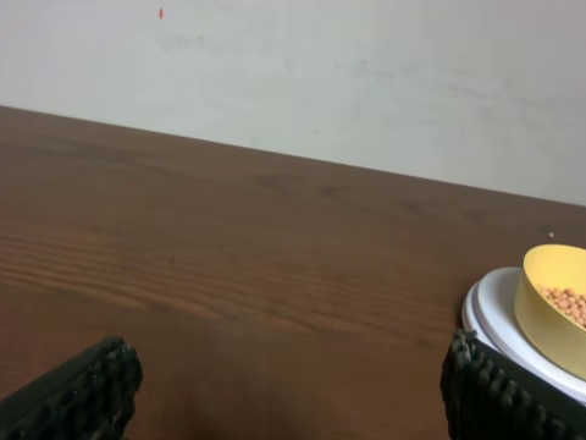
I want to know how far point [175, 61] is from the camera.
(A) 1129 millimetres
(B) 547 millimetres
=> B
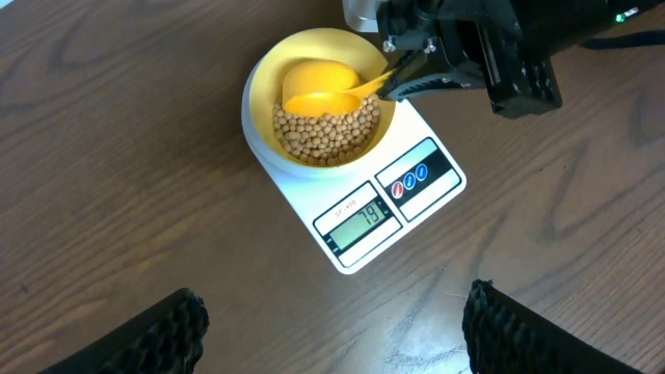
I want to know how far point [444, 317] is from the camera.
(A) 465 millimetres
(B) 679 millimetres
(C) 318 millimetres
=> C
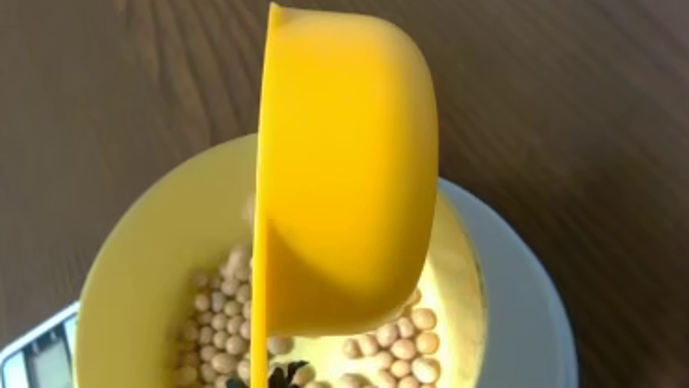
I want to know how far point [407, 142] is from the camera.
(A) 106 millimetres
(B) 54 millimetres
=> A
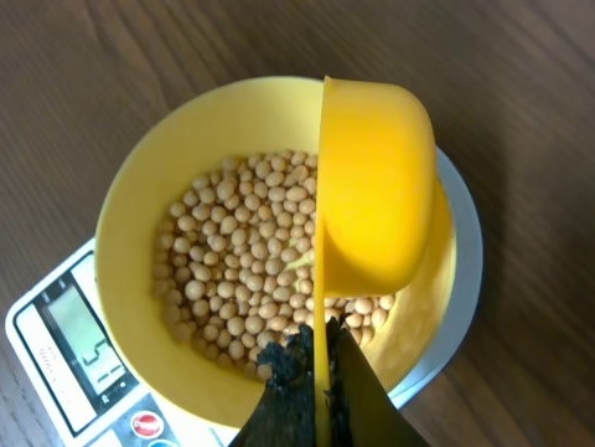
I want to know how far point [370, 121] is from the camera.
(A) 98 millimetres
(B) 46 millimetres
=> A
